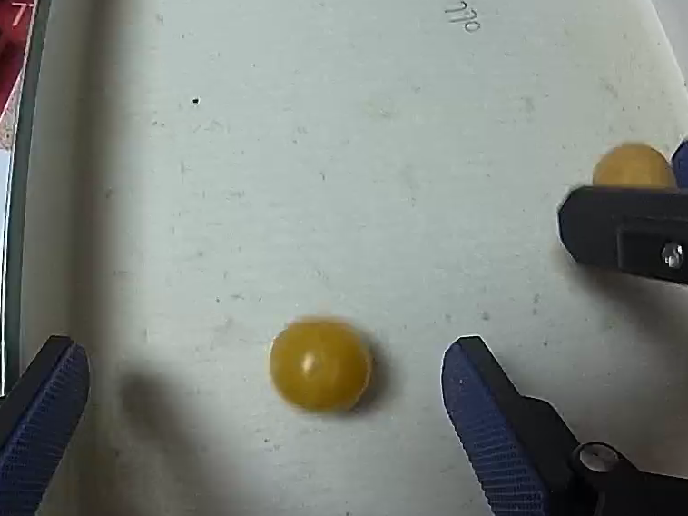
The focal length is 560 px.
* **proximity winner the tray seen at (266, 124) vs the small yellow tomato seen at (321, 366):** small yellow tomato
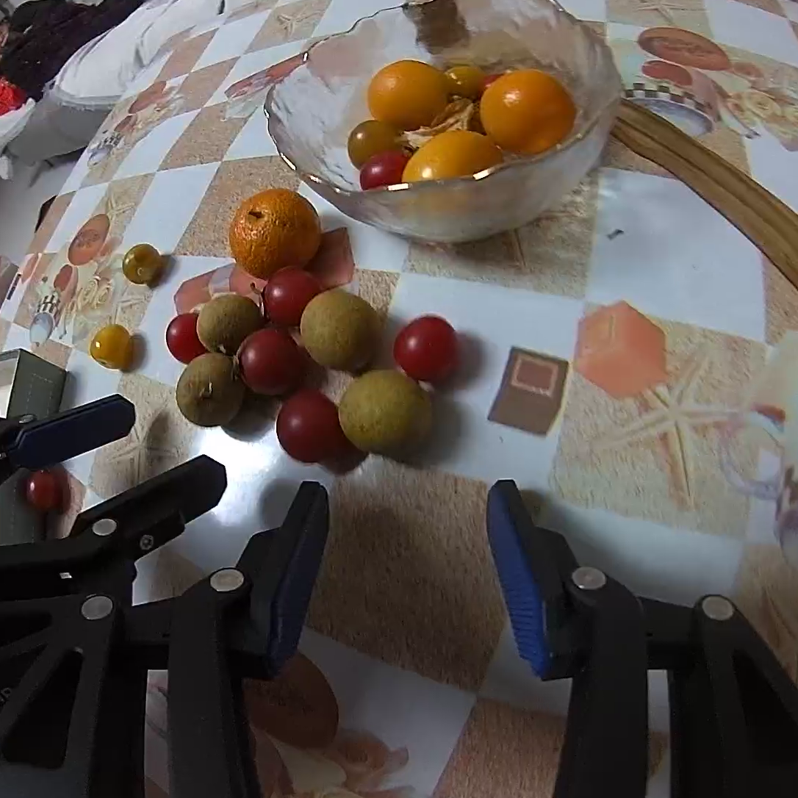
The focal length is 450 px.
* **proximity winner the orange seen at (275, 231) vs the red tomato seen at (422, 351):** red tomato
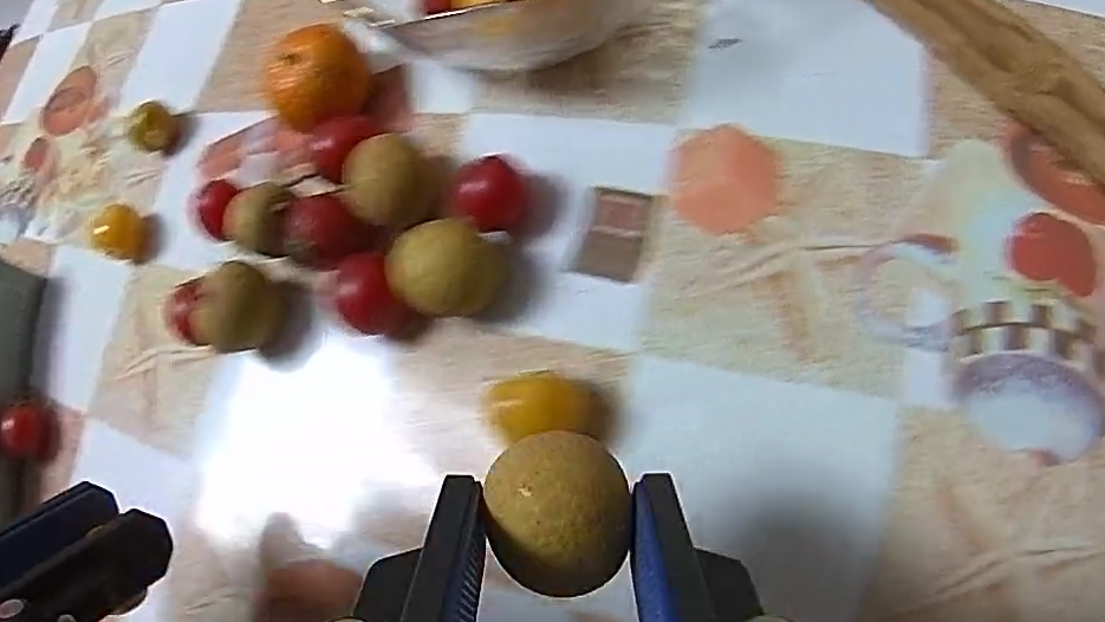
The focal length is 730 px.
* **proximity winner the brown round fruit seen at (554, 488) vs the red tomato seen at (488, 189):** brown round fruit
